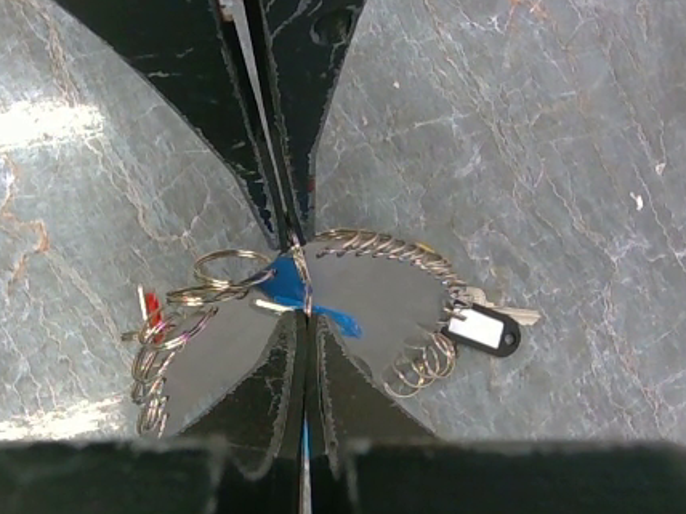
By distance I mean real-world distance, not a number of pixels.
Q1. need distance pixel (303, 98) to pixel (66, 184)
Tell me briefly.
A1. About 188 mm, straight-line.

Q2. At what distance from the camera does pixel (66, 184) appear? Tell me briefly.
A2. Depth: 269 mm.

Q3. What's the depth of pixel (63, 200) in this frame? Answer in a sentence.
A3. Pixel (63, 200) sits about 268 mm away.

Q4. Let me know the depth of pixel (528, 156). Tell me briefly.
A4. Maybe 338 mm.

